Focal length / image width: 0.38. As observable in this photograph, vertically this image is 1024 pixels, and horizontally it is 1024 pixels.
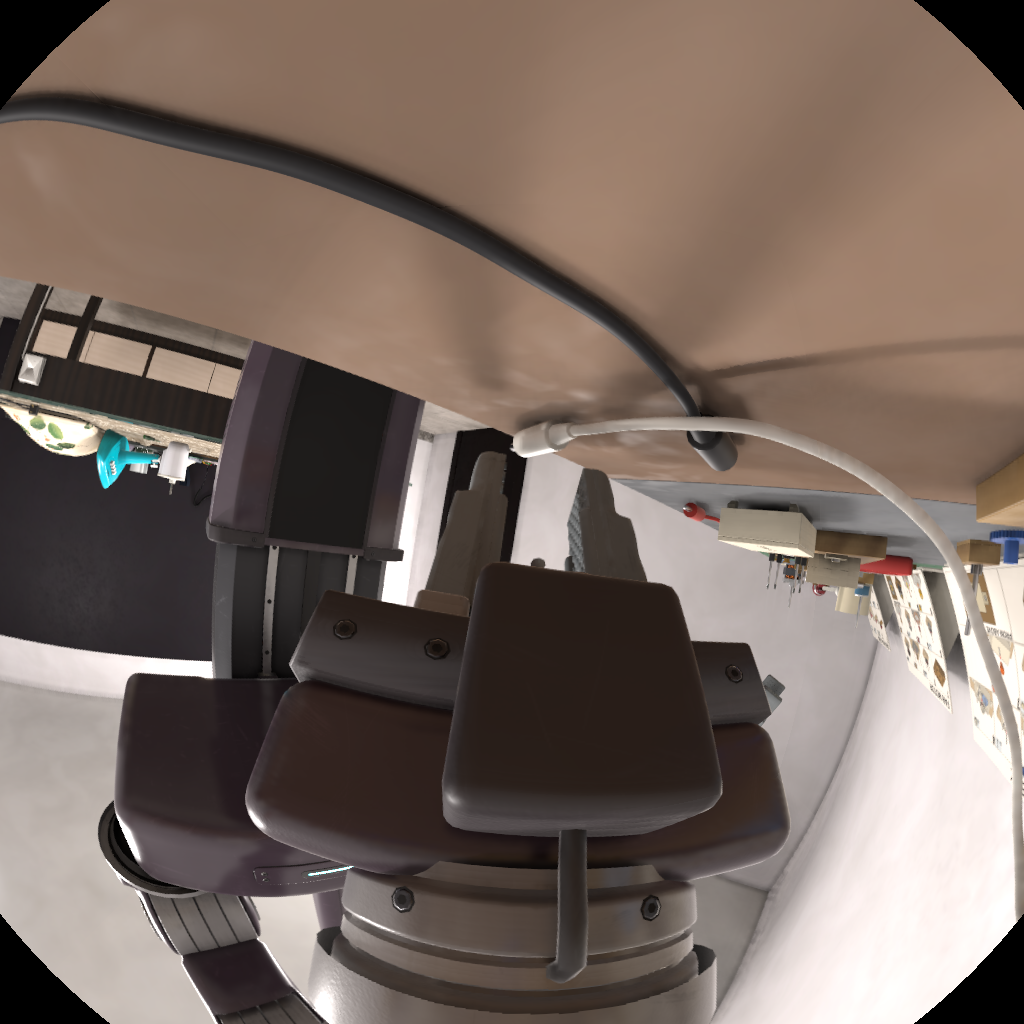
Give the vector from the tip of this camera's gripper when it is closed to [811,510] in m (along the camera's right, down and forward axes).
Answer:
(0.191, 0.008, 0.054)

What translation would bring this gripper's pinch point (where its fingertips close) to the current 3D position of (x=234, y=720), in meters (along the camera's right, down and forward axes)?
(-0.256, 0.193, 0.094)

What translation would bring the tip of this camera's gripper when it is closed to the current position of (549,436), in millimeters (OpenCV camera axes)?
(3, -19, -17)

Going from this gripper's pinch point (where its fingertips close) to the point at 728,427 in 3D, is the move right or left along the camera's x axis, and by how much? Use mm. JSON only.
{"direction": "right", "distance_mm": 43}

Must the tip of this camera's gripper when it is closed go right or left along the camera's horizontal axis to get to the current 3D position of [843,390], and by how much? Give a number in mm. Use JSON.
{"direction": "right", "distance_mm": 68}

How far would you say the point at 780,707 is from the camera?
1.484 meters

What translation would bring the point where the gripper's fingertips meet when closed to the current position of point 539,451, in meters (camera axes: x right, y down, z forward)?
(0.000, -0.015, -0.007)

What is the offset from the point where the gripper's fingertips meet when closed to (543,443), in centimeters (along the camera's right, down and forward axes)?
(0.1, -1.6, -1.5)

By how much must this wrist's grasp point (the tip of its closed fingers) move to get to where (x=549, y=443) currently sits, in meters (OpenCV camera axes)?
(0.003, -0.016, -0.016)

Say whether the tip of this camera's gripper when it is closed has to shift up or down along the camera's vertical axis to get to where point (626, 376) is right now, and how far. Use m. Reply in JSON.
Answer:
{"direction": "up", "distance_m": 0.026}

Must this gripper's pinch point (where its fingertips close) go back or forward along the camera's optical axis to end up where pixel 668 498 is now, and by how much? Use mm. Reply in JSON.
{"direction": "forward", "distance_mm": 128}

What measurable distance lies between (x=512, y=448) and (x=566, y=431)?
4.6cm

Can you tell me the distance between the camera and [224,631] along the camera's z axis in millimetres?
331

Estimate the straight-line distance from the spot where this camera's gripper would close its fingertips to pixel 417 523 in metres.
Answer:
3.765

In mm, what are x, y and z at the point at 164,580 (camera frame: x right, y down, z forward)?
(-2597, 512, 2089)

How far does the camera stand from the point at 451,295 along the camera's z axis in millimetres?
70

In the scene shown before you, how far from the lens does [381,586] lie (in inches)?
18.89

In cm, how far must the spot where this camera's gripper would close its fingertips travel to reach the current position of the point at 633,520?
222.8
